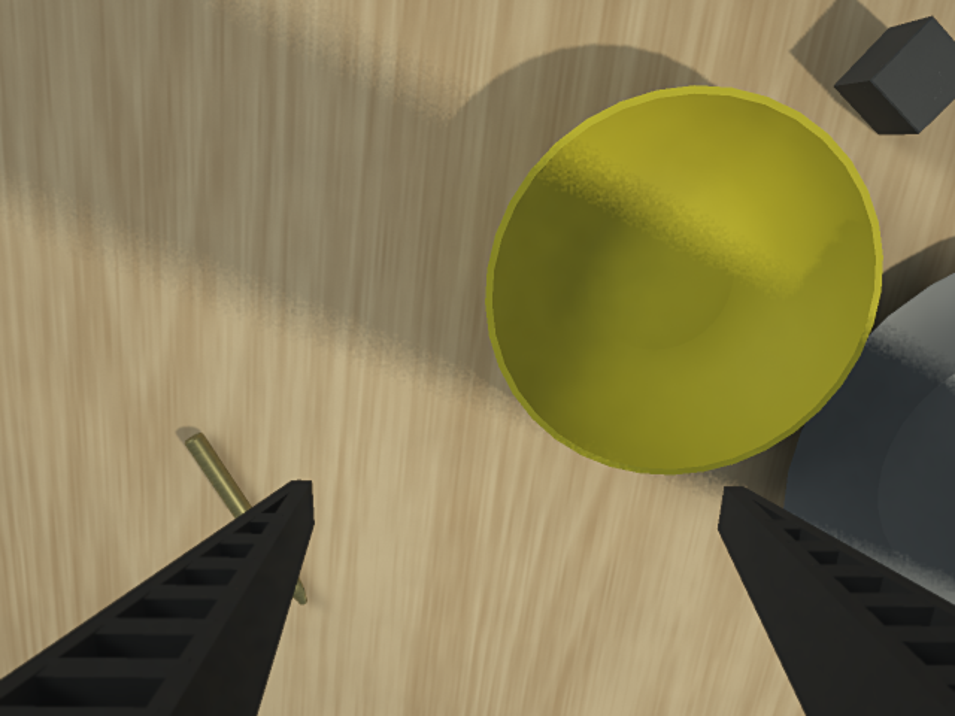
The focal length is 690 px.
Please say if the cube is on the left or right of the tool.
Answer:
Right.
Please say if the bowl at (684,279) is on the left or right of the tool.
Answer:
Right.
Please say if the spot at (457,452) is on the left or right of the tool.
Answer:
Left.
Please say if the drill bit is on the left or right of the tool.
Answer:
Left.
